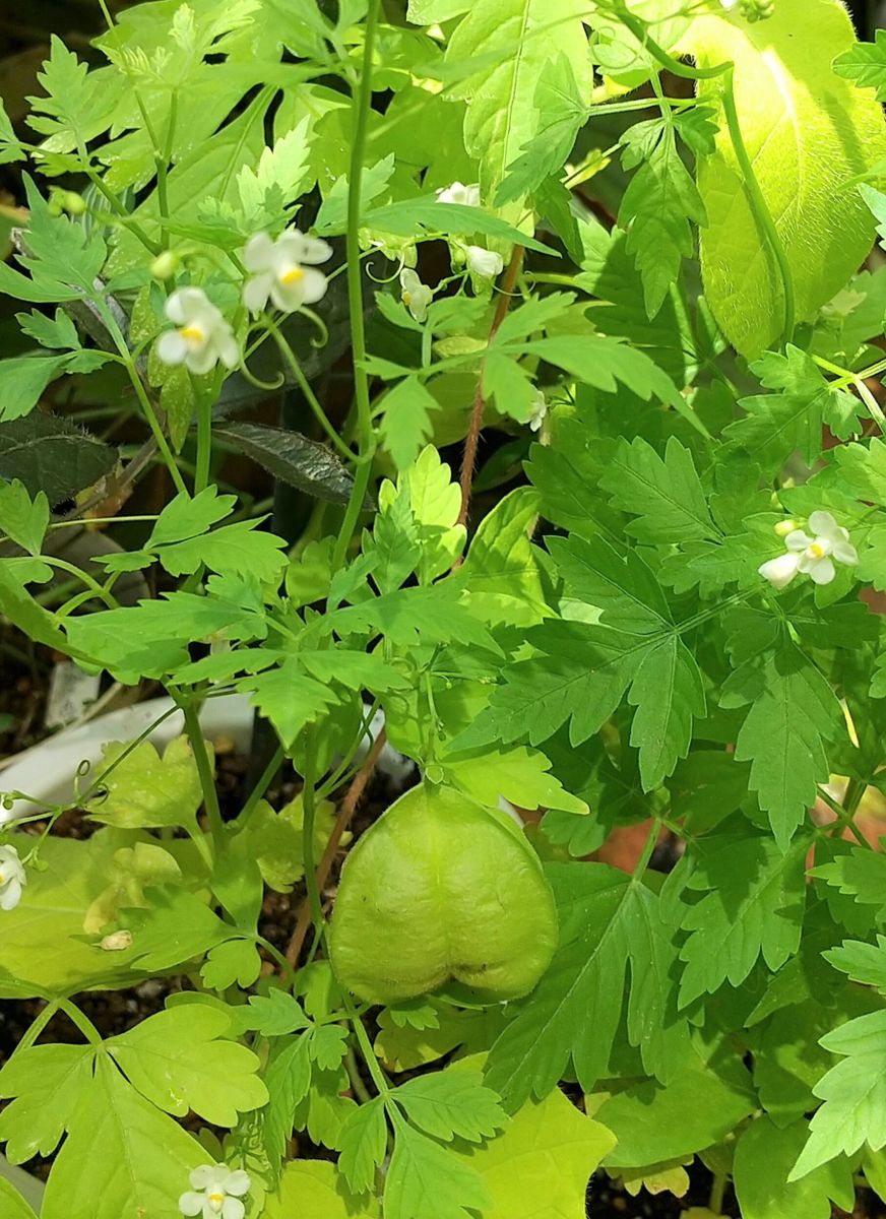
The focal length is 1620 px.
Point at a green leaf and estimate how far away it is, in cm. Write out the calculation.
Position in the image: (591, 989)
Edge pixels: (513, 1109), (640, 885)
Size in the image = sqrt((640 - 513)**2 + (1109 - 885)**2) = 257 px
True size ~ 3.6 cm
Distance from the camera = focal length * true size / size in the image = 1620 * 3.6 / 257 = 22.7 cm
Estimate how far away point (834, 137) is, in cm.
22.7
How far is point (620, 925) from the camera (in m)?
0.229
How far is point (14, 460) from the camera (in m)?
0.244
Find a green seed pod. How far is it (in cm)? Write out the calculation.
Position in the image: (443, 903)
Edge pixels: (333, 915), (550, 891)
Size in the image = sqrt((550 - 333)**2 + (915 - 891)**2) = 218 px
True size ~ 2.8 cm
Distance from the camera = focal length * true size / size in the image = 1620 * 2.8 / 218 = 20.8 cm
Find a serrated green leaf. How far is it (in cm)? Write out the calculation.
Position in the image: (190, 1065)
Edge pixels: (121, 1034), (267, 1098)
Size in the image = sqrt((267 - 121)**2 + (1098 - 1034)**2) = 159 px
True size ~ 2.1 cm
Distance from the camera = focal length * true size / size in the image = 1620 * 2.1 / 159 = 21.4 cm
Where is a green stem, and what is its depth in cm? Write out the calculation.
Position in the image: (203, 769)
Edge pixels: (181, 695), (219, 851)
Size in the image = sqrt((219 - 181)**2 + (851 - 695)**2) = 161 px
True size ~ 2.3 cm
Distance from the camera = focal length * true size / size in the image = 1620 * 2.3 / 161 = 23.1 cm
